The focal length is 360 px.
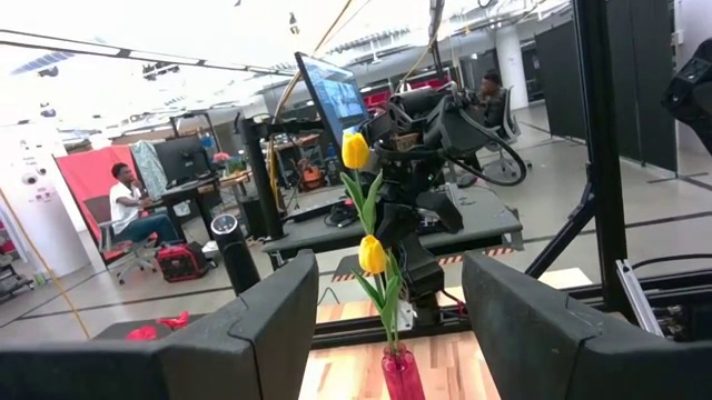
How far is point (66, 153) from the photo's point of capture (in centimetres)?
477.6

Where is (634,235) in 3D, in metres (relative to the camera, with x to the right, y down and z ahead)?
(1.986, 0.229, 2.569)

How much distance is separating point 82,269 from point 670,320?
6457 mm

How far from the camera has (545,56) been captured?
505.9cm

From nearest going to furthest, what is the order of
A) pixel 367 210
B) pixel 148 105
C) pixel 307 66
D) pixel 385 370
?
1. pixel 367 210
2. pixel 385 370
3. pixel 307 66
4. pixel 148 105

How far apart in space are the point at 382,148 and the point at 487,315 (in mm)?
407

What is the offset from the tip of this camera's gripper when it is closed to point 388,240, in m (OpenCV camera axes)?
(0.030, 0.032, 0.385)

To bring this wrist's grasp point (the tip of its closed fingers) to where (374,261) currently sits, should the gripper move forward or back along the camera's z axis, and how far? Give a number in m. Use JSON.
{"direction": "forward", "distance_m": 0.333}

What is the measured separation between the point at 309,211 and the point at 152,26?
3318 mm

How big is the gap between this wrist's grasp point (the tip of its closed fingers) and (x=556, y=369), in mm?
53

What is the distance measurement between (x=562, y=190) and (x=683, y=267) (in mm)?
3260

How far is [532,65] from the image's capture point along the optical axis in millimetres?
5220

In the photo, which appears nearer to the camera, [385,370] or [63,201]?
[385,370]

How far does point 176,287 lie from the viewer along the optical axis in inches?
148.45

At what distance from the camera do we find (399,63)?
5.01 m

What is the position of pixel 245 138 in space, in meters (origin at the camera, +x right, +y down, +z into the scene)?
(-0.356, -0.203, 1.124)

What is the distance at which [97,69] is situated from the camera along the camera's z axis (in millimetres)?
4683

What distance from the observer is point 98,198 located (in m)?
4.85

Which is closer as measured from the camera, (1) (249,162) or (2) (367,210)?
(2) (367,210)

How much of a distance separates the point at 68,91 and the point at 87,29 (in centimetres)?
217.5

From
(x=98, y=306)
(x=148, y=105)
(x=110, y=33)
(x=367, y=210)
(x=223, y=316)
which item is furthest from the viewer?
(x=148, y=105)

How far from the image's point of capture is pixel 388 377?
538 millimetres

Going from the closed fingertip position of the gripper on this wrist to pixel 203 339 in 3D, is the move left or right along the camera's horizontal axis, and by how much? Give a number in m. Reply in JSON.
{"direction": "left", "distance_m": 0.035}

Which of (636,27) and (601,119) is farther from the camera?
(636,27)

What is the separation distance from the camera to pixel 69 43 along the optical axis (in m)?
2.89

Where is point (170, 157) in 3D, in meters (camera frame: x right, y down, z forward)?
(-2.024, -0.496, 3.849)

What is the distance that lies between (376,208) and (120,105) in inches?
220.12
